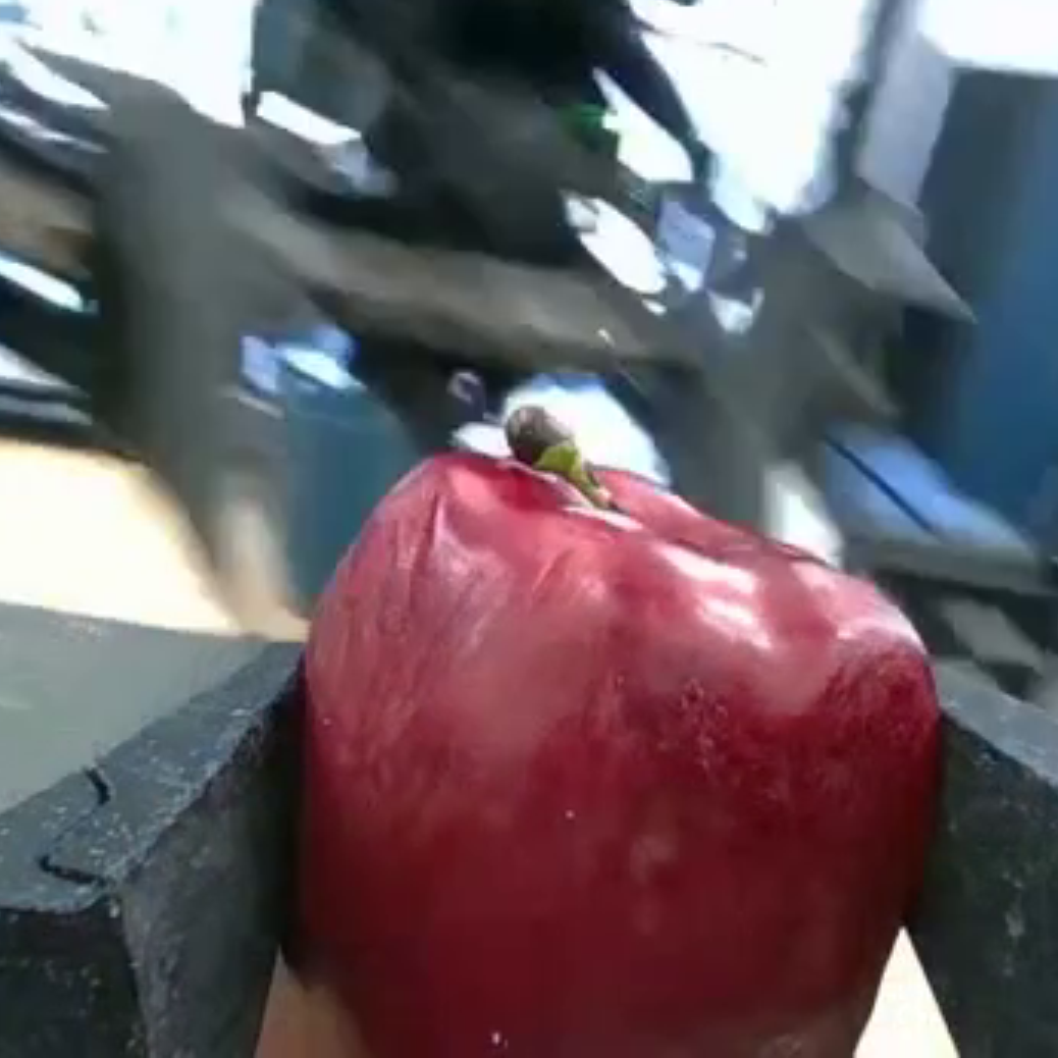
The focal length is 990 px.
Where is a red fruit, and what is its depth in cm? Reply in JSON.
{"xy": [622, 701], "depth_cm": 7.7}
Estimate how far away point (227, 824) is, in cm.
7.6
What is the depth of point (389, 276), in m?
0.177
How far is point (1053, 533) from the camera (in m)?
0.684
